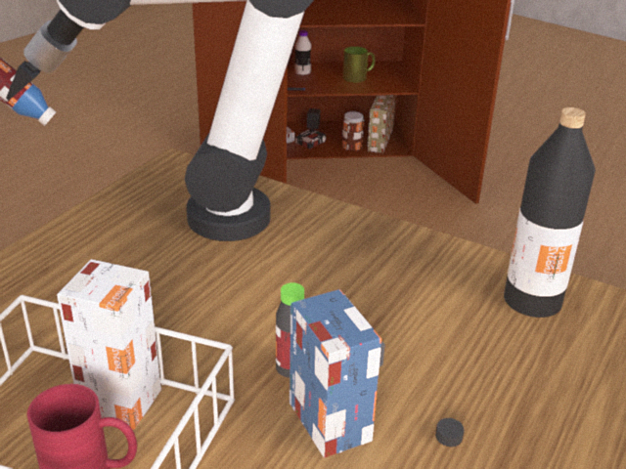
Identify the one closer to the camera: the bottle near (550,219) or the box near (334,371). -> The box.
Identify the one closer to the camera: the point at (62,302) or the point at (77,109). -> The point at (62,302).
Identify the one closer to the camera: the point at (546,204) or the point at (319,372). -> The point at (319,372).
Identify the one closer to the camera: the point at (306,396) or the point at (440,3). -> The point at (306,396).
